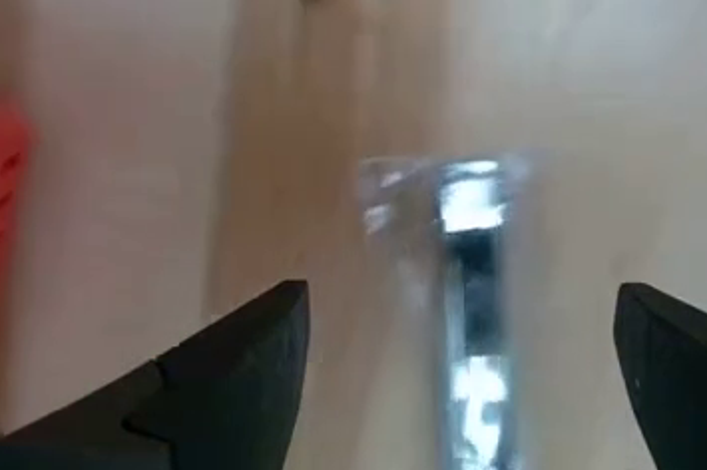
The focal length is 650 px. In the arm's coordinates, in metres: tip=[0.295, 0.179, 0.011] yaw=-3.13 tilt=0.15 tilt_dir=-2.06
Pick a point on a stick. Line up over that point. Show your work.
Stick: at (474, 343)
Going straight down, the gripper lands at: (447, 263)
Gap right in the image ≈ 0.006 m
Gap up in the image ≈ -0.018 m
Image right, in the arm's axes = (cos(yaw), sin(yaw)) = (cos(-3.13), sin(-3.13)) = (-1.000, -0.012)
Image up, in the arm's axes = (-sin(yaw), cos(yaw)) = (0.012, -1.000)
Move = gap right × image right + gap up × image up = 0.006 × (-1.000, -0.012) + (-0.018) × (0.012, -1.000) = (-0.006, 0.018) m
Target = tip + move = (0.295, 0.179) + (-0.006, 0.018) = (0.289, 0.197) m
Length of the move = √((-0.006)² + 0.018²) = 0.019 m
Lined up to begin with (within 0.02 m)? 0.019 < 0.02, so yes
